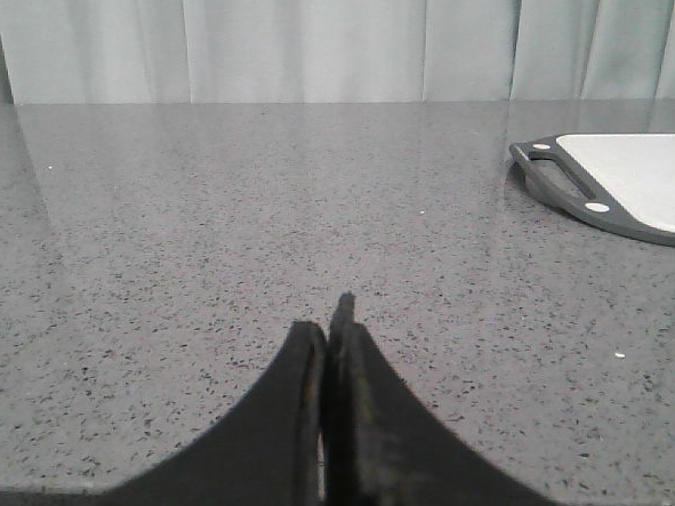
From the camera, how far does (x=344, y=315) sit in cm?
12.9

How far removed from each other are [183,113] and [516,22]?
44.4 centimetres

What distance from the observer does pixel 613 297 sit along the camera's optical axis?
0.297m

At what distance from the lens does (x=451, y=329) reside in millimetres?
273

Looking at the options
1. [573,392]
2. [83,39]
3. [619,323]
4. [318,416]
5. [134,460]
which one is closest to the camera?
[318,416]

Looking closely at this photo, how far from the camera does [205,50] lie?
2.410 feet

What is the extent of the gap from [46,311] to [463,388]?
21.5 centimetres

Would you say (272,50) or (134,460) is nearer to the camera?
(134,460)

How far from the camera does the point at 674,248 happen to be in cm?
34.6

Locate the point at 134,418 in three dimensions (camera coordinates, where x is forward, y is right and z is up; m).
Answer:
(0.223, -0.080, -0.065)

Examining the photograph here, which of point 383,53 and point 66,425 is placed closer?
point 66,425

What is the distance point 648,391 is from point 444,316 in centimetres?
9.1

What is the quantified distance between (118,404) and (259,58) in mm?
600

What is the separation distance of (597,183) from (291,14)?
456mm

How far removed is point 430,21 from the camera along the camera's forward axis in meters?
0.713

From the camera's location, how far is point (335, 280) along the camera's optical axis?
318 millimetres

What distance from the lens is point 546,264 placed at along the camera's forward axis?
1.085ft

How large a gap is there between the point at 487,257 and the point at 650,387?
0.124m

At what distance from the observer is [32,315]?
0.292 meters

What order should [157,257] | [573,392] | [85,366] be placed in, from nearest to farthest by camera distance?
1. [573,392]
2. [85,366]
3. [157,257]

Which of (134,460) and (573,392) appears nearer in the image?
(134,460)

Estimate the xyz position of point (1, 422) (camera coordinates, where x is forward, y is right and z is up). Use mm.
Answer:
(223, -132, -66)

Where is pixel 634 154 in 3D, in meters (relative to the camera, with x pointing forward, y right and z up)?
(0.501, 0.264, 0.088)
